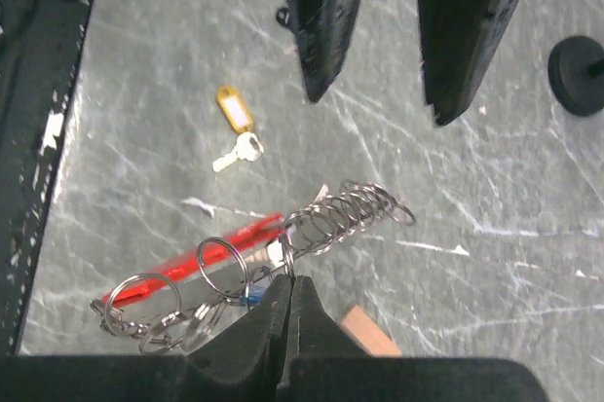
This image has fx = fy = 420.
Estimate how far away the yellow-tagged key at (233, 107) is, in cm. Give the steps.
Actual size ≈ 4.8 cm
Edges: (222, 88), (247, 131)
Size in the image = √((247 - 222)² + (131 - 88)²) = 50 px
Depth = focal length × actual size / size in the image = 420 × 4.8 / 50 = 40.3 cm
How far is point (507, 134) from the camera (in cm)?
52.8
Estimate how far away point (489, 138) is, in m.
0.517
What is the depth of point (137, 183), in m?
0.376
